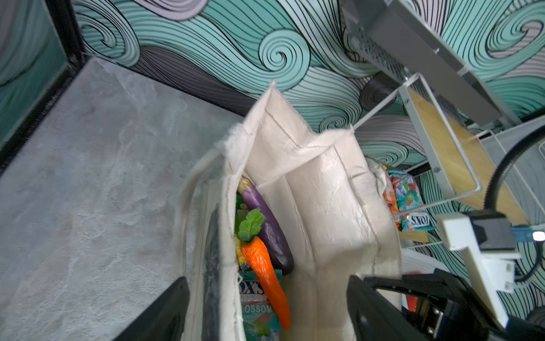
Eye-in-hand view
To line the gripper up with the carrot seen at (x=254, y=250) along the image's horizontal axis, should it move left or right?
Left
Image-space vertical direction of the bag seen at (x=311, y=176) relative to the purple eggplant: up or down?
Up
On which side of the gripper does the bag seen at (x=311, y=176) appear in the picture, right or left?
Right
